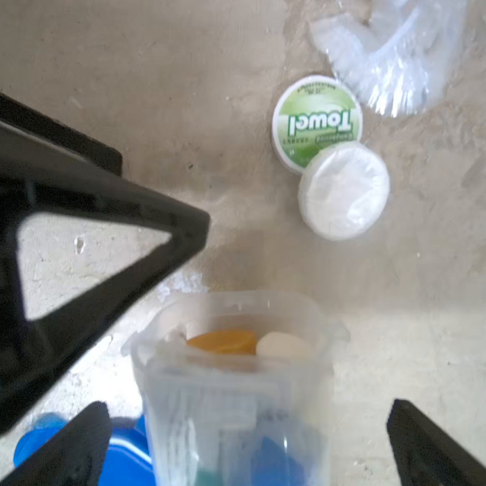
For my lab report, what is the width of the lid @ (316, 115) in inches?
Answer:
approx. 2 inches
